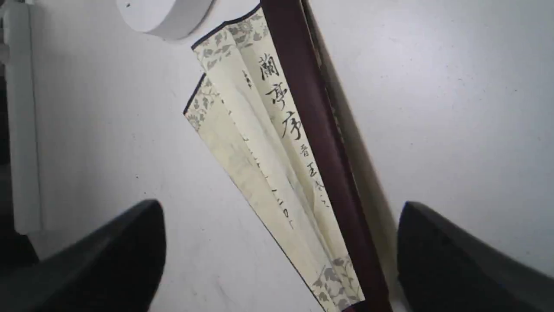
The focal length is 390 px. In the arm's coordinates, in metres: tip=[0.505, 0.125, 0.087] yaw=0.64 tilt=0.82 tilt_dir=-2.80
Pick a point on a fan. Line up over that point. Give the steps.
Fan: pixel (277, 143)
Going straight down, the gripper lands at: (427, 180)
Error right in the picture ≈ -0.085 m
Error up in the picture ≈ 0.010 m
Picture right, in the arm's axes = (cos(yaw), sin(yaw)) = (cos(0.64), sin(0.64)) = (0.802, 0.597)
Picture up, in the arm's axes = (-sin(yaw), cos(yaw)) = (-0.597, 0.802)
Move = error right × picture right + error up × picture up = -0.085 × (0.802, 0.597) + 0.010 × (-0.597, 0.802) = (-0.074, -0.043) m
Goal = tip + move = (0.505, 0.125) + (-0.074, -0.043) = (0.431, 0.082) m
Length of the move = √((-0.074)² + (-0.043)²) = 0.086 m
Lined up to begin with (within 0.02 m)? 0.086 ≥ 0.02, so no
